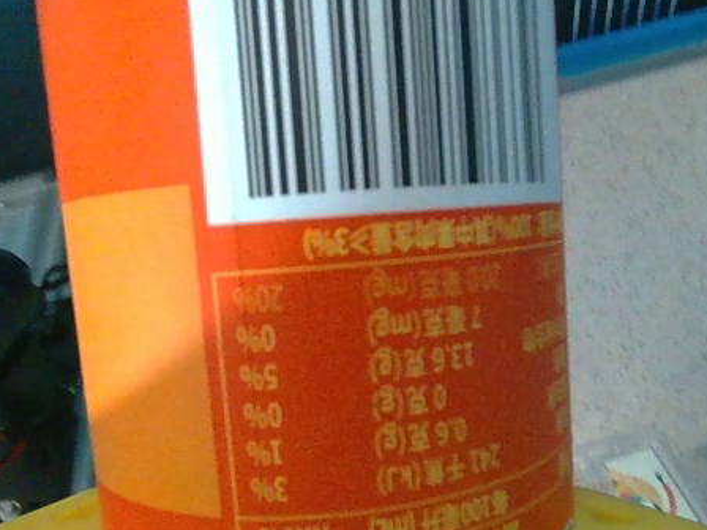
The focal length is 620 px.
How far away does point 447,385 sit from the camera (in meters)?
0.050

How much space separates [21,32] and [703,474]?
0.645 m

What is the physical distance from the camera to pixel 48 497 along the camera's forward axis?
0.398m

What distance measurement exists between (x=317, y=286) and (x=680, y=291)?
18.08 inches

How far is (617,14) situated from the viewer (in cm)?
68.5

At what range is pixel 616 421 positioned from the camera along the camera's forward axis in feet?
1.256

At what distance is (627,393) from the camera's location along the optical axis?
1.296 ft

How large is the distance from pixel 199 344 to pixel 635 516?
62 millimetres

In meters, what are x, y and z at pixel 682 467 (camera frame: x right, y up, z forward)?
(0.165, -0.102, 0.308)

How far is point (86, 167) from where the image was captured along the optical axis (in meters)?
0.052

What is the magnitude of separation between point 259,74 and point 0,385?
1.396 ft

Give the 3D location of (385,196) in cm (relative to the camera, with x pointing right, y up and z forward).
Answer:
(0.2, 0.5, 4.8)

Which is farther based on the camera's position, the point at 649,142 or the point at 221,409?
the point at 649,142

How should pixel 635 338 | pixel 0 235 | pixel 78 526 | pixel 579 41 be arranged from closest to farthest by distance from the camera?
pixel 78 526 < pixel 635 338 < pixel 0 235 < pixel 579 41

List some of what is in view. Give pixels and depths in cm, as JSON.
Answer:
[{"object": "bottle", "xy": [308, 220], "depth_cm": 4.7}]

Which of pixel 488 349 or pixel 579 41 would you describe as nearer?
pixel 488 349

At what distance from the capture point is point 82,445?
1.394 ft

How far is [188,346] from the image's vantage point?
48 mm
